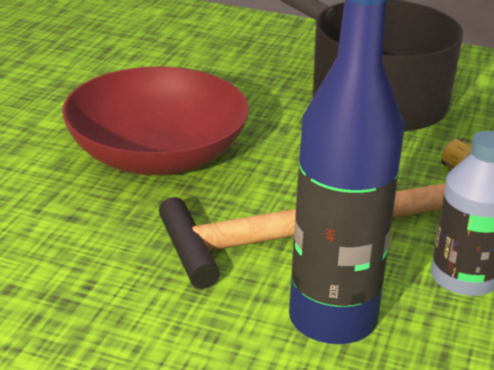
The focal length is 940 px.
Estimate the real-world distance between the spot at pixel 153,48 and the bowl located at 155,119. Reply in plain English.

Approximately 21.3 centimeters.

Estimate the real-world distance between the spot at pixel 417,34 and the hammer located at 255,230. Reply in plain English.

Approximately 42.7 centimeters.

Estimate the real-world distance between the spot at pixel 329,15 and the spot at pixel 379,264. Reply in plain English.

Approximately 47.4 centimeters.

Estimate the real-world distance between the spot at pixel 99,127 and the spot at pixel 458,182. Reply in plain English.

Approximately 42.0 centimeters.

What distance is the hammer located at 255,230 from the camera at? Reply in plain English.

The hammer located at 255,230 sits about 86.1 centimeters away.

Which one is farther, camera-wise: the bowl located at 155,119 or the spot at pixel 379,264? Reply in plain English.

The bowl located at 155,119 is further.

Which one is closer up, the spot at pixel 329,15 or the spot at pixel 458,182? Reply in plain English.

Going with the spot at pixel 458,182.

